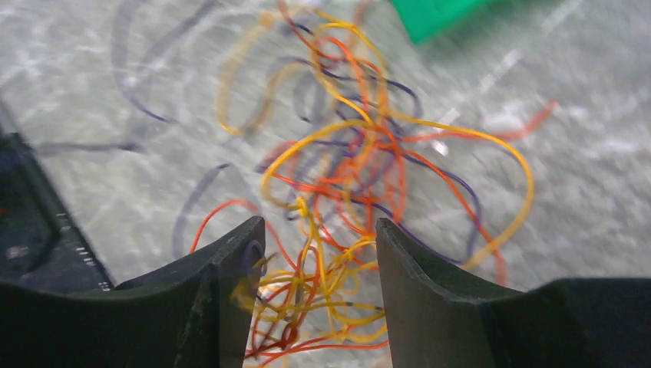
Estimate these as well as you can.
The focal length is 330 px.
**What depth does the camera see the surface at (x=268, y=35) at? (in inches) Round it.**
around 9 in

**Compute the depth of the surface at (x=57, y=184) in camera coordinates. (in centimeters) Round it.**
around 29 cm

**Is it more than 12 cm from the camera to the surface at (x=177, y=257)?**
yes

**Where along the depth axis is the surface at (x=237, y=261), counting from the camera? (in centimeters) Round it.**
around 11 cm

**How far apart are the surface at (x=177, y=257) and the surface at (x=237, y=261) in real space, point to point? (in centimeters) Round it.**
around 17 cm

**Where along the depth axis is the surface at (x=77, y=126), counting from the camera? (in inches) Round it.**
around 11 in

